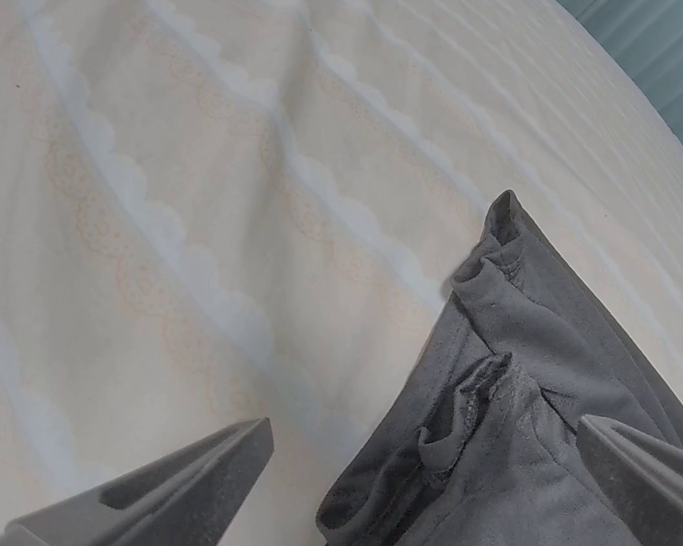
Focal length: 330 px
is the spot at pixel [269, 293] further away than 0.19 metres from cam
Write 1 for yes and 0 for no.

0

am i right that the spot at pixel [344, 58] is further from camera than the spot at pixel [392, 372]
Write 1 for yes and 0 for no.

1

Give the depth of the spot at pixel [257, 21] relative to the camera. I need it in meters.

About 0.19 metres from the camera.

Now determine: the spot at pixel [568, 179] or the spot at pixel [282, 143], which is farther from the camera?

Looks like the spot at pixel [568, 179].

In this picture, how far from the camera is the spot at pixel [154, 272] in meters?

0.12 metres or so.

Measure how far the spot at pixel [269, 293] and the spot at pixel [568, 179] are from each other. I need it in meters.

About 0.27 metres.

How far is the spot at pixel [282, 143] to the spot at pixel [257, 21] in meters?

Roughly 0.11 metres.

